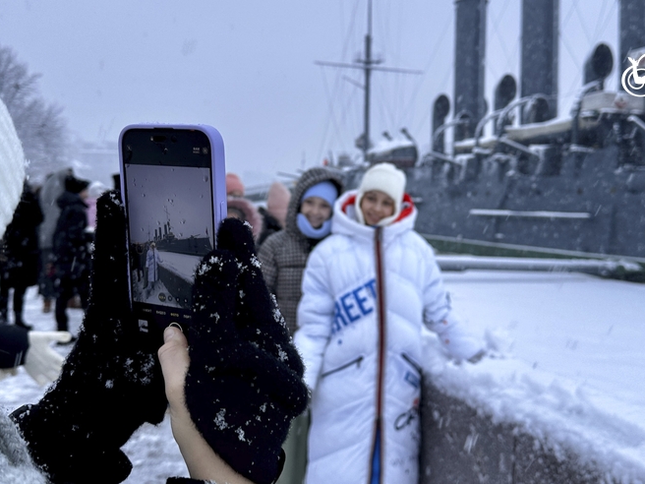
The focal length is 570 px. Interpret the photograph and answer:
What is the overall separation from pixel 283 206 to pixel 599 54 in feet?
39.3

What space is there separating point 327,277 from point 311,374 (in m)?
0.47

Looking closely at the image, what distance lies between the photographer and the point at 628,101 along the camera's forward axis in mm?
10645

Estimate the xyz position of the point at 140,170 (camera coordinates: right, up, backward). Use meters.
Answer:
(-0.34, 0.13, -1.07)

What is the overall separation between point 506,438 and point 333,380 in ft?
2.79

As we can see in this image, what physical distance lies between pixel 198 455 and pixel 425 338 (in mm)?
2452

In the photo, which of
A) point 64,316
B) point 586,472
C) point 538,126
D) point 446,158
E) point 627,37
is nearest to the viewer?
point 586,472

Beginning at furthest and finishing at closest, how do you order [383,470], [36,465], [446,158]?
[446,158] > [383,470] > [36,465]

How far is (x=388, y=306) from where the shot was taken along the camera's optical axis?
8.73 ft

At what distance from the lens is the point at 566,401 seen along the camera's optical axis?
2.04 metres

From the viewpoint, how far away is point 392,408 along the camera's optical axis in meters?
2.62

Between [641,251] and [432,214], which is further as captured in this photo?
[432,214]

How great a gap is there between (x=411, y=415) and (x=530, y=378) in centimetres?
65

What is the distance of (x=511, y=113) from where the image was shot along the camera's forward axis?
17427mm

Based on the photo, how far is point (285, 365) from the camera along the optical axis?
863mm

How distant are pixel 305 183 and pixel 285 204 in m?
1.74

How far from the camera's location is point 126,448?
408 centimetres

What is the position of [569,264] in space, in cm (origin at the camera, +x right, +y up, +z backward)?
(372, -33, -850)

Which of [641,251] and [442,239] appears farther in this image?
[442,239]

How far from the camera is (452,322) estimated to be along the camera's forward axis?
284cm

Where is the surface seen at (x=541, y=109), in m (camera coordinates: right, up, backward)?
(6.51, 3.93, -16.82)

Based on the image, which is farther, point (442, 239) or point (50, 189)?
point (442, 239)

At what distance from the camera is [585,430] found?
1840 millimetres
